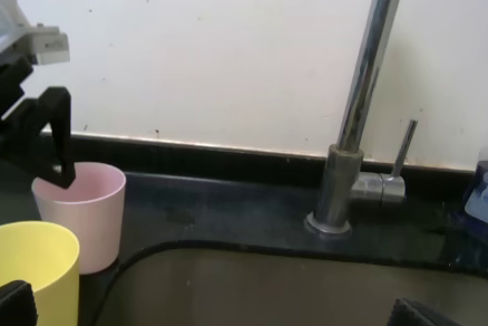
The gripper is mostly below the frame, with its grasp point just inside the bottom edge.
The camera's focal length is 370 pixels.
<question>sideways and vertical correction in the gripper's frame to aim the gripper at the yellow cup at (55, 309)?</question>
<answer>left: 0.096 metres, down: 0.095 metres</answer>
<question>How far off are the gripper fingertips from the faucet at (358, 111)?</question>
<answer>0.324 metres</answer>
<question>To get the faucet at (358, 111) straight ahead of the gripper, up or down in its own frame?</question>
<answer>down</answer>
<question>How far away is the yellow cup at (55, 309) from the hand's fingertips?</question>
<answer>0.158 metres</answer>
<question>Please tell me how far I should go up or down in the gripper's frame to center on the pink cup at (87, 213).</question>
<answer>down: 0.085 metres</answer>
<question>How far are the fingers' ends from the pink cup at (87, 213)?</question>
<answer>0.219 metres</answer>
